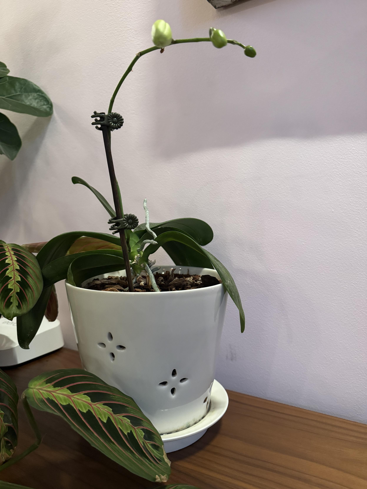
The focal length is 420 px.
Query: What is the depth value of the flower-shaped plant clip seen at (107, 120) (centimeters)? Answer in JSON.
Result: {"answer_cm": 34.4}
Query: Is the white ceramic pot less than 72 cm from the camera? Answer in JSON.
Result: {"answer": true}
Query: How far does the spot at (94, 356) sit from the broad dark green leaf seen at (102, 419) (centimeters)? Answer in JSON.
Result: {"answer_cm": 8.3}
